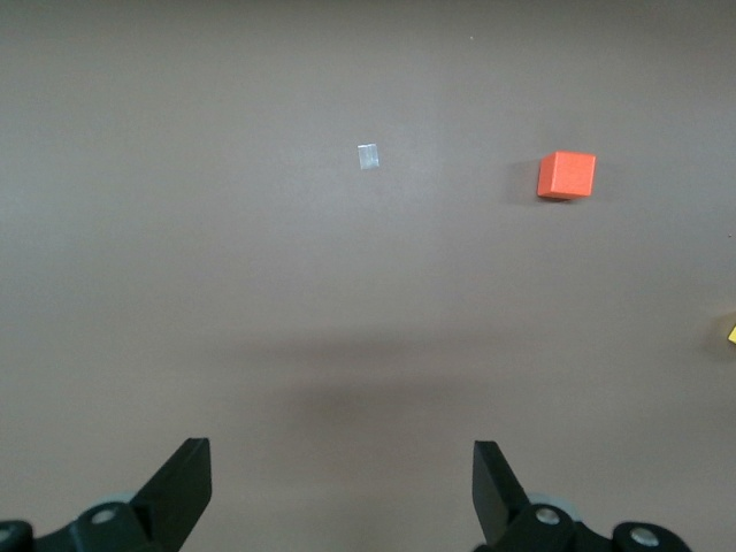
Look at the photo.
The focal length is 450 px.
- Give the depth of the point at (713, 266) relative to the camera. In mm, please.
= 588
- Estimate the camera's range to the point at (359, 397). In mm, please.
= 607
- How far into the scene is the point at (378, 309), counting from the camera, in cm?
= 59.5
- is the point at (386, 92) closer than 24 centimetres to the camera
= No
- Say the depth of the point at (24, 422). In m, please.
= 0.608
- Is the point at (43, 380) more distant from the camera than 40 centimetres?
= Yes
